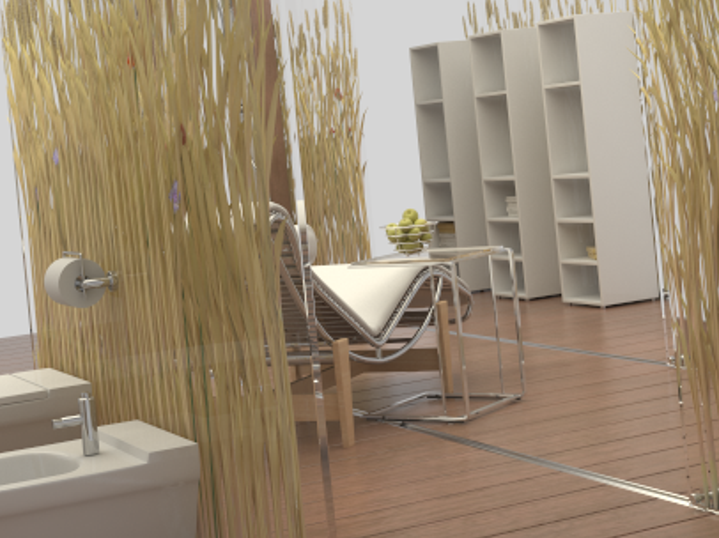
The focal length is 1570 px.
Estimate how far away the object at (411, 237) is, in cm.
542.2
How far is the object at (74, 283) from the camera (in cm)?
372.6
